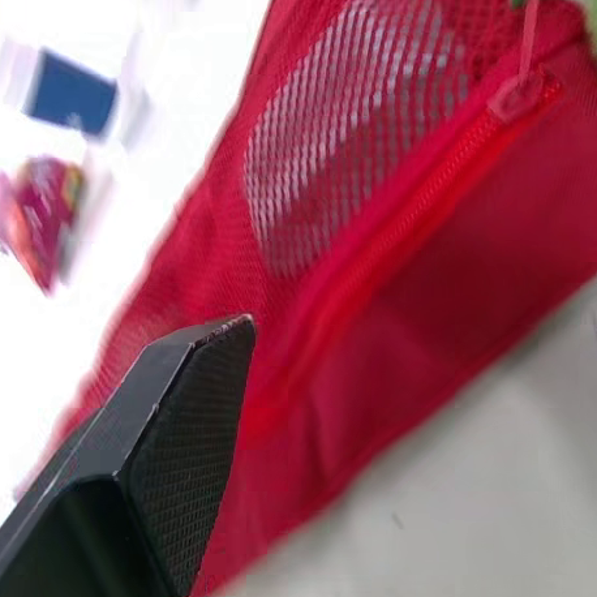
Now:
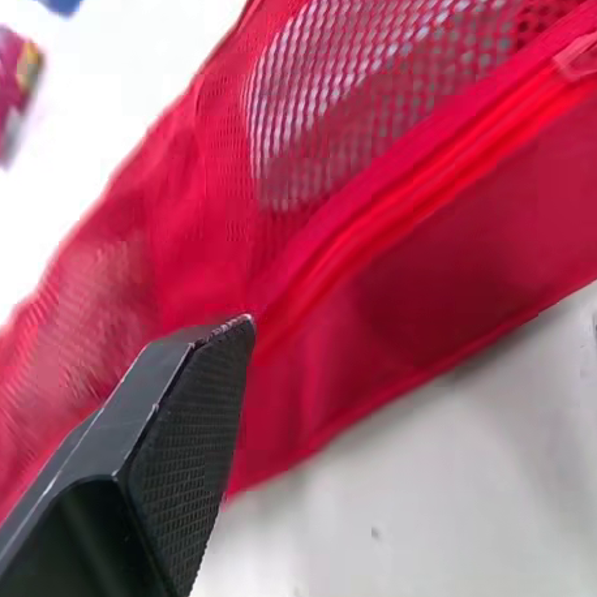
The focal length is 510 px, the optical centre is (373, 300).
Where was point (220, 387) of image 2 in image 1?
on the gripper
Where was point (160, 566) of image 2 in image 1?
on the gripper
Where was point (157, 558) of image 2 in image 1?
on the gripper
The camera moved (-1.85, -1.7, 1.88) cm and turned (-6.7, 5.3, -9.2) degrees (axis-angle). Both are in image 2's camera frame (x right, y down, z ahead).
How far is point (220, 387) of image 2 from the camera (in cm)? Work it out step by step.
Same point in image 1: it moves with the camera, so can't triangulate
Depth ≈ 8.1 cm
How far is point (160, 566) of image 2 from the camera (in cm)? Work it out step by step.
Same point in image 1: it moves with the camera, so can't triangulate
Depth ≈ 6.2 cm
